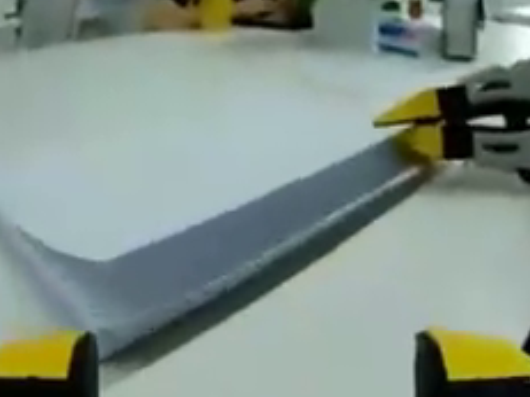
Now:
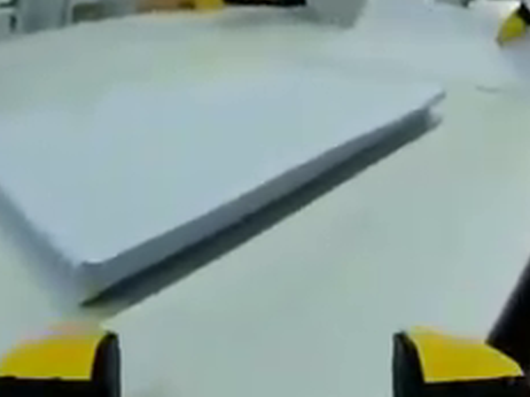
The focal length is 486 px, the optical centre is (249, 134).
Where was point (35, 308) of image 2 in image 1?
hidden
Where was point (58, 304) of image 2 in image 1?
hidden
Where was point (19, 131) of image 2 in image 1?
[24, 160]
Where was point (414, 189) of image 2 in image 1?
[421, 233]
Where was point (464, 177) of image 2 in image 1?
[471, 220]
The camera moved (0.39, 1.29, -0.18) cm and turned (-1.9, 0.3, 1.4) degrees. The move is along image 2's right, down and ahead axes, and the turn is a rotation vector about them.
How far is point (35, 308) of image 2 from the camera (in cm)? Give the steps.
In image 1: hidden, so can't triangulate
Estimated depth ≈ 16.2 cm
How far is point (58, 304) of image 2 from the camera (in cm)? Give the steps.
In image 1: hidden, so can't triangulate
Estimated depth ≈ 16.6 cm
